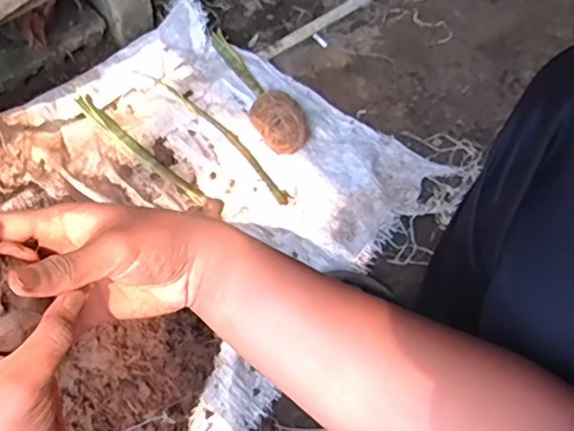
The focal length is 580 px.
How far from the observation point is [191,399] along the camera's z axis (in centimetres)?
70.4

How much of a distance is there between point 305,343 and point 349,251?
48.0 cm

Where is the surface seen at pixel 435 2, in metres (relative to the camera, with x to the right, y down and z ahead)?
(0.240, -0.362, 1.084)

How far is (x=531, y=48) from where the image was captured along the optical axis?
103.8 centimetres

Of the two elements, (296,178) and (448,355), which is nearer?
(448,355)

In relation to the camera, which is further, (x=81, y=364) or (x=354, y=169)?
(x=354, y=169)

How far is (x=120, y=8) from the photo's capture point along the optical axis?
0.91 m

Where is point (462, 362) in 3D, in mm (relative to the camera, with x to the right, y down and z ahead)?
(95, 84, 356)

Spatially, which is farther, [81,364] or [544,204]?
[81,364]

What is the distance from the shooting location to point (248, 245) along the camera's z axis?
1.220 ft

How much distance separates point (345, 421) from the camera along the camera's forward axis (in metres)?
0.36

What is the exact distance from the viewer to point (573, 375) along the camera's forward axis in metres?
0.38

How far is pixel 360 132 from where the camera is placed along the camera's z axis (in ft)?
3.08

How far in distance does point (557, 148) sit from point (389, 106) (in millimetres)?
611

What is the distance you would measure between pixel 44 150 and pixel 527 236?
0.69 metres

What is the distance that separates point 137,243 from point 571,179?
25.3 centimetres

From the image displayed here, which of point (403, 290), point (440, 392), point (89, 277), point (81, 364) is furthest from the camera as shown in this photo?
point (403, 290)

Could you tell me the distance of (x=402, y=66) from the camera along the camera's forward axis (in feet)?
3.36

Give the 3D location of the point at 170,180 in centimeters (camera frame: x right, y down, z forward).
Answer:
(-17.8, -5.2, 86.1)

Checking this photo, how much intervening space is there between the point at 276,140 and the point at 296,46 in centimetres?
23.6

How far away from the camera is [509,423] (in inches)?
13.50

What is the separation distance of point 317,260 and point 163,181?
0.833 feet

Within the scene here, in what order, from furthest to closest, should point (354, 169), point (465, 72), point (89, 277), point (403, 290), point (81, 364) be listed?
point (465, 72) > point (354, 169) > point (403, 290) > point (81, 364) > point (89, 277)
